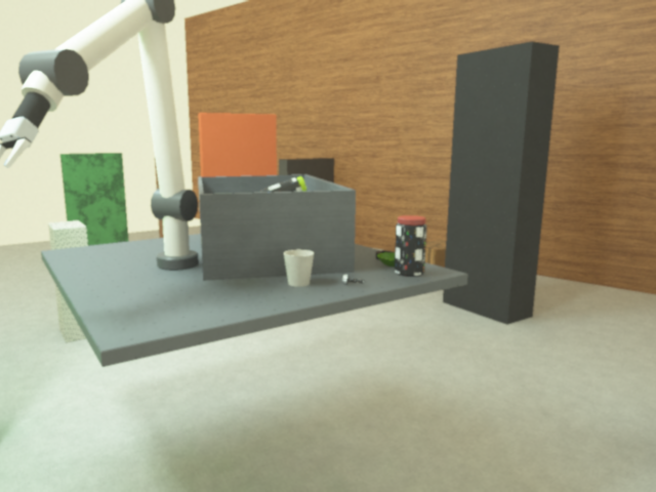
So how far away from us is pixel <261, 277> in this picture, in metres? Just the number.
1.29
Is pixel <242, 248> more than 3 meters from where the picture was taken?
No.
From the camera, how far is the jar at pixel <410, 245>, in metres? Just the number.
1.30
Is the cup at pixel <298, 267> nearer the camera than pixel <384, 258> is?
Yes.
